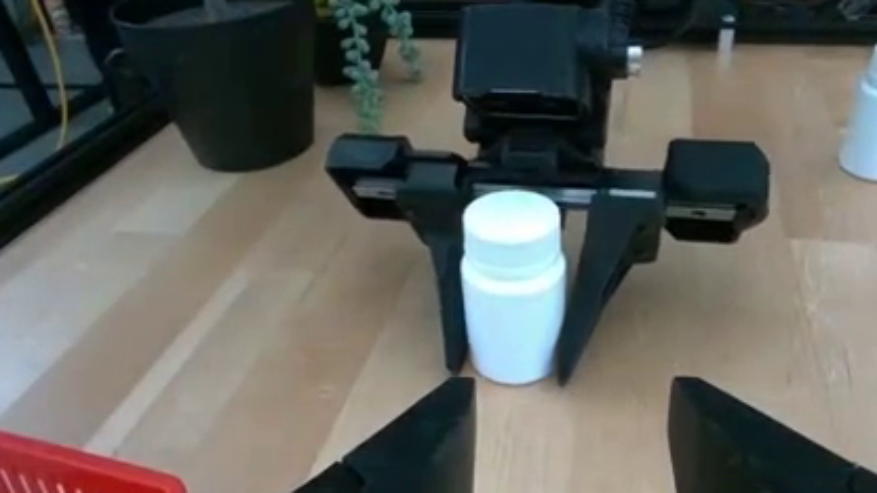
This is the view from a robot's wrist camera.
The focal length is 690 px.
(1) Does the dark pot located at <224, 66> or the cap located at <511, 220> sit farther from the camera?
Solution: the dark pot
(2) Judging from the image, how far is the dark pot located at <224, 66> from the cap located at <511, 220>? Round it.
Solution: about 0.23 m
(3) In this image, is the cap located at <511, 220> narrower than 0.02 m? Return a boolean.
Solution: false
